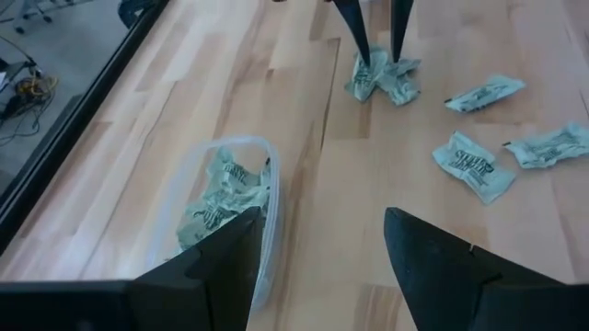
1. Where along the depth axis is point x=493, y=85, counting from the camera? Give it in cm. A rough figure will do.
About 25 cm
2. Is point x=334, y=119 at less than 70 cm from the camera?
Yes
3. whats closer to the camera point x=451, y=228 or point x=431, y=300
Point x=431, y=300
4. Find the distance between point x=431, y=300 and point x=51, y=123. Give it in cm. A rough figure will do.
About 283 cm
